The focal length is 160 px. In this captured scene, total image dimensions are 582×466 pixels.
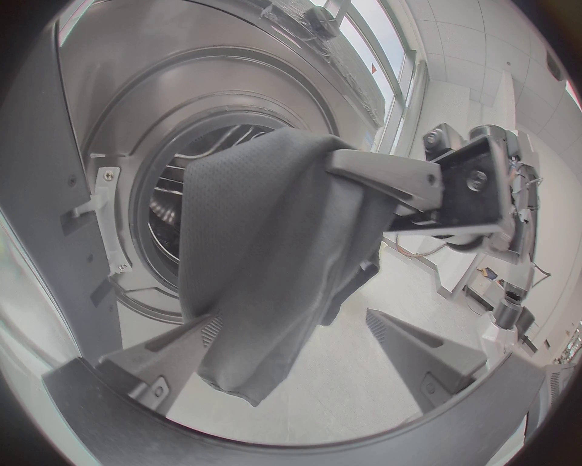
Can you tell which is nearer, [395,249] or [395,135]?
[395,135]

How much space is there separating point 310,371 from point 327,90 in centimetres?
75.2

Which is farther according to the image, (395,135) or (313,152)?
(395,135)

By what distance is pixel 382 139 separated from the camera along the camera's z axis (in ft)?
5.307

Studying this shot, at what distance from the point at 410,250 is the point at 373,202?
263.7 cm

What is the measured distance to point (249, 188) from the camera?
0.239ft

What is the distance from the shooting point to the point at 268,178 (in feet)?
0.246

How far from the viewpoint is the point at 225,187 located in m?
0.070

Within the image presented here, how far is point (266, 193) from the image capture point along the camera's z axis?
78 mm

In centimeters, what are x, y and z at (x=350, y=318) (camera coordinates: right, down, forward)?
(30.7, 44.6, 72.4)

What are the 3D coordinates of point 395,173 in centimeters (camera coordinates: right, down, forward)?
(5.8, -3.3, 7.5)

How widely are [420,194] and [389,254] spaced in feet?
7.360

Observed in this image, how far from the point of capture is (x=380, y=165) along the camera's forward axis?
0.248ft

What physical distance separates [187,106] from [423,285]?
2090mm

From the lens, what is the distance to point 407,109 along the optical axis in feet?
4.727

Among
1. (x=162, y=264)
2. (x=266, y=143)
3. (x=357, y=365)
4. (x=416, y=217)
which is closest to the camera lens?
(x=266, y=143)

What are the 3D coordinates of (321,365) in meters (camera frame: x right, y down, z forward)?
(0.112, 0.489, 0.465)

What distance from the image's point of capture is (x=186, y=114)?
0.118 m

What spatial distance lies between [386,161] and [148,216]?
0.223m

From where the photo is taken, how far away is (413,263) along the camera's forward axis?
1911 mm

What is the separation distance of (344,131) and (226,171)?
11.52 inches

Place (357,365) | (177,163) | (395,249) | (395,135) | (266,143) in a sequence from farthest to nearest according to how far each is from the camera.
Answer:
(395,249)
(395,135)
(357,365)
(177,163)
(266,143)
